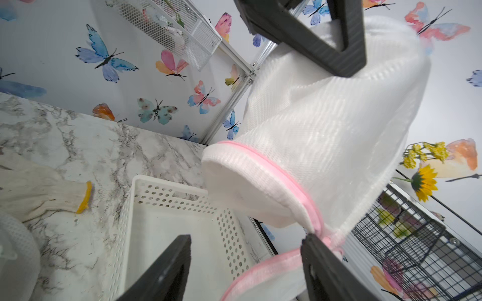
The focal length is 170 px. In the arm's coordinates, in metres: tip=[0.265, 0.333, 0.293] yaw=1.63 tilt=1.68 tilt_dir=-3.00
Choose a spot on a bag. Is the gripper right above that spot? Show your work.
Bag: at (325, 131)
Going straight down, the gripper lands at: (243, 245)
Gap right in the picture ≈ 0.001 m
Gap up in the picture ≈ 0.018 m
Picture right, in the arm's axes = (cos(yaw), sin(yaw)) = (cos(1.63), sin(1.63)) = (-0.059, 0.998)
Picture up, in the arm's axes = (-sin(yaw), cos(yaw)) = (-0.998, -0.059)
Move = gap right × picture right + gap up × picture up = 0.001 × (-0.059, 0.998) + 0.018 × (-0.998, -0.059) = (-0.018, 0.000) m
New position = tip + move = (0.265, 0.333) + (-0.018, 0.000) = (0.247, 0.333) m
Length of the move = √((-0.018)² + 0.000²) = 0.018 m
Lined up (within 0.02 m)? 0.018 < 0.02, so yes
